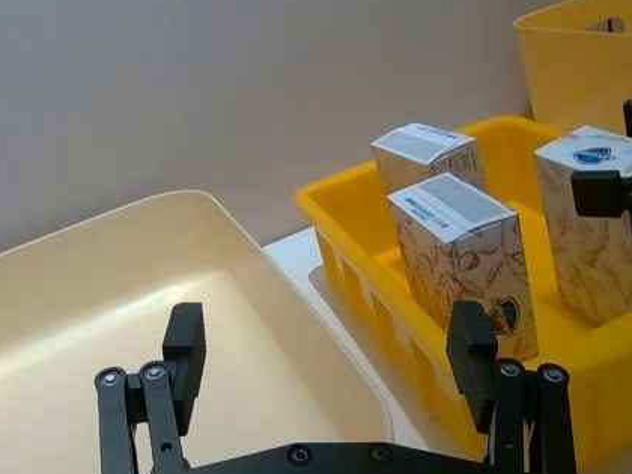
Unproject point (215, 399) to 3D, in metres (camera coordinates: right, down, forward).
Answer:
(-0.059, 0.095, 0.350)

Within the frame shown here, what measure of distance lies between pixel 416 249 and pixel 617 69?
0.241 m

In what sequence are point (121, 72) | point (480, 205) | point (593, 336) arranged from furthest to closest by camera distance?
1. point (121, 72)
2. point (480, 205)
3. point (593, 336)

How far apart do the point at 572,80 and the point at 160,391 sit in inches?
16.59

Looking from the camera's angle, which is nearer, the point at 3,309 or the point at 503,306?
the point at 503,306

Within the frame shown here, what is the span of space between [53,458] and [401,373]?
8.12 inches

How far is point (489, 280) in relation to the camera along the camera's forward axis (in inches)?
10.20

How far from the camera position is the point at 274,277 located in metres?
0.319

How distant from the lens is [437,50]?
0.514 metres

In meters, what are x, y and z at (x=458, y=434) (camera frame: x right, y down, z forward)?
(0.066, 0.092, 0.280)

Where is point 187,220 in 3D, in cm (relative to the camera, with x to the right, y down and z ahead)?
(-9.9, -1.3, 45.6)

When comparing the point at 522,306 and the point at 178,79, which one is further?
the point at 178,79

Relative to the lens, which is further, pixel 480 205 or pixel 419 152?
pixel 419 152

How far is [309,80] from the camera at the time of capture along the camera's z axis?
1.574 ft

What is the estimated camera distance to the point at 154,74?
17.04 inches

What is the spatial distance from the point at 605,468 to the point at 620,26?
1.509ft

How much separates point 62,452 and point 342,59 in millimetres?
349

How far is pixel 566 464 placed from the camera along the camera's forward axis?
0.459ft

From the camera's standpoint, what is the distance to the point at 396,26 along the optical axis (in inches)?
19.36

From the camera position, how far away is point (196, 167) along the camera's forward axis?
0.471 m

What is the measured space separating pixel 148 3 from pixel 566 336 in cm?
34.9

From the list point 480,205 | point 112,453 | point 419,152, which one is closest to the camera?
point 112,453

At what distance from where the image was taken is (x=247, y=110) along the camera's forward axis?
46.9 cm
